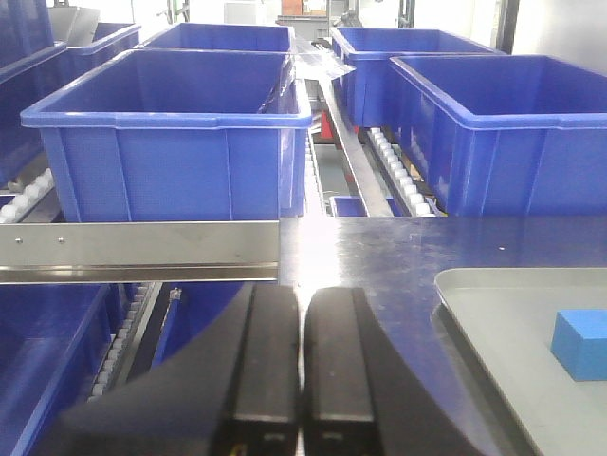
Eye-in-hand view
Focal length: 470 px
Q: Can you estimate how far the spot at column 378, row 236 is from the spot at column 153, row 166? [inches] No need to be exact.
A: ~12 inches
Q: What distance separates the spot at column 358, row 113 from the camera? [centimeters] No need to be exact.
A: It's 106 centimeters away.
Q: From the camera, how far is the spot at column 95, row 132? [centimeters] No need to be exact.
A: It's 57 centimeters away.
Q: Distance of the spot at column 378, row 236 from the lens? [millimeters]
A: Looks like 566 millimeters.
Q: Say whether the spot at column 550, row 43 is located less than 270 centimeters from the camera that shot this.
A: yes
